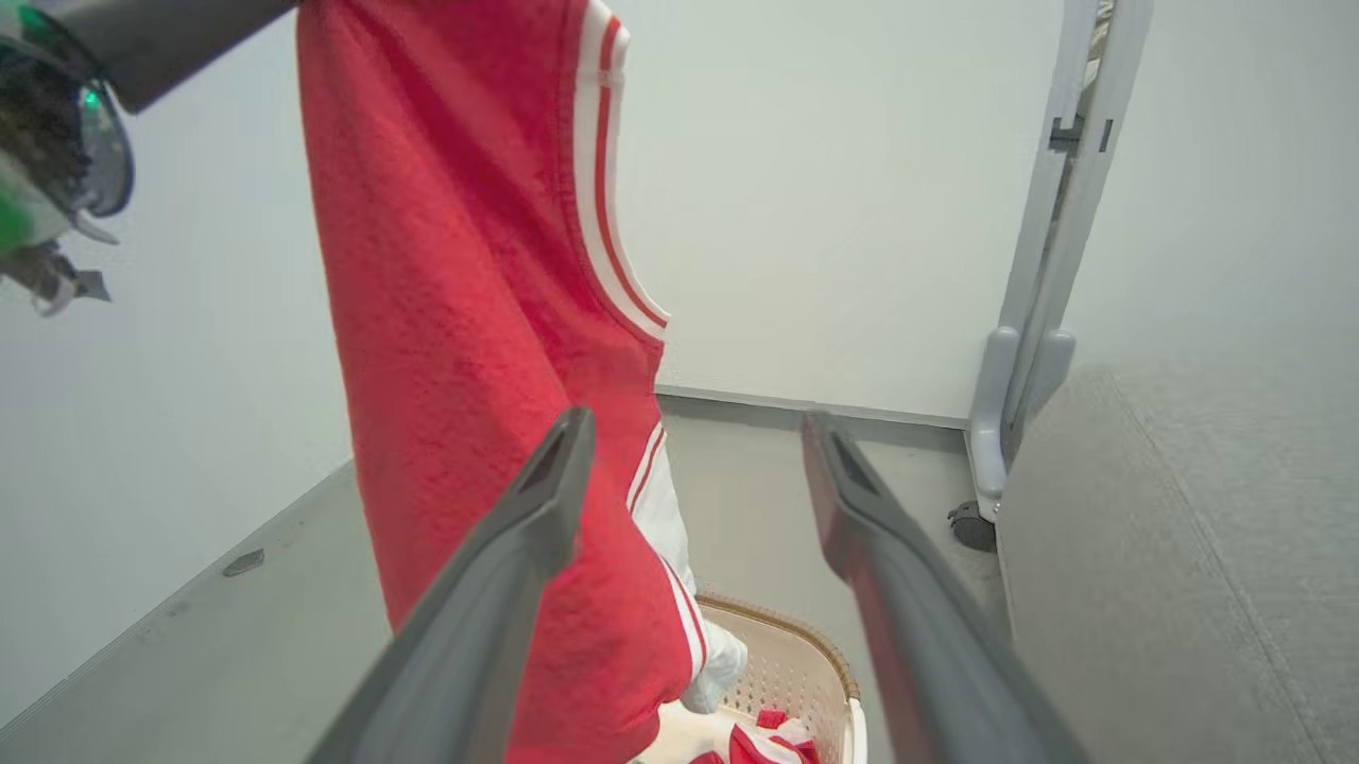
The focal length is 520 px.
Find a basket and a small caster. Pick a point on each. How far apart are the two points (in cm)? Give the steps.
Basket: pixel (794, 680), depth ~ 46.5 cm
Small caster: pixel (974, 532), depth ~ 67.3 cm
Difference in the image plane ~ 29.1 cm
Depth difference = 67.3 - 46.5 = 20.8 cm
Distance = sqrt(difference in the image plane**2 + depth difference**2) = sqrt(29.1**2 + 20.8**2) = 35.8 cm
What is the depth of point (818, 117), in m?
0.667
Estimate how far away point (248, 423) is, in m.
0.682
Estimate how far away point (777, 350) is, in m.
0.849
